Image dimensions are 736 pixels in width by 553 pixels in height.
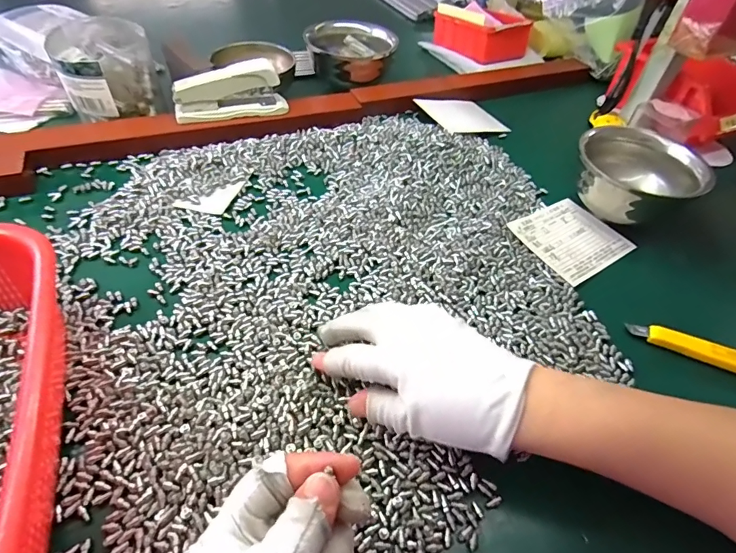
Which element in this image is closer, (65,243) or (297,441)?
(297,441)

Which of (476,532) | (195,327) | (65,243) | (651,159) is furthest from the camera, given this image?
(651,159)

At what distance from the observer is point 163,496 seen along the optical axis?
0.250m

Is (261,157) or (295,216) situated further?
(261,157)

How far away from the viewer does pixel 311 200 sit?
1.468 ft

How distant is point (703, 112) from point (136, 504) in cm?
69.1

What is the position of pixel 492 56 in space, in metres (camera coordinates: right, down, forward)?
(0.188, -0.330, 0.639)

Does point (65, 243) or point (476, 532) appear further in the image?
point (65, 243)

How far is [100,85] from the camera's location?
47.4cm

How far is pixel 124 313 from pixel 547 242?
38.4 centimetres

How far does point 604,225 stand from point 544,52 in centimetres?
41.3

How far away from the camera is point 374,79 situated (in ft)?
1.930

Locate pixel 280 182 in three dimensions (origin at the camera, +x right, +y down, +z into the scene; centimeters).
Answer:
(-9.4, -10.2, 46.6)

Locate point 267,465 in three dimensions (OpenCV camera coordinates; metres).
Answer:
(-0.048, 0.090, 0.202)

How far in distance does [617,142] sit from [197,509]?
504 mm

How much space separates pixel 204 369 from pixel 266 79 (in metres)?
0.337

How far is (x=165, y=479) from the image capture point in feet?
0.834

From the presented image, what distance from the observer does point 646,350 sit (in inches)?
13.41

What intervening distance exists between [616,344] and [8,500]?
0.391 metres

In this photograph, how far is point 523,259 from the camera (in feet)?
1.317

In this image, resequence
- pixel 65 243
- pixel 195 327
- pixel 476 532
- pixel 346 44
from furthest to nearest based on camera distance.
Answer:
pixel 346 44, pixel 65 243, pixel 195 327, pixel 476 532

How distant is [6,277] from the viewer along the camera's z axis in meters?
0.319

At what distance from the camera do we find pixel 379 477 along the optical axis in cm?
26.5
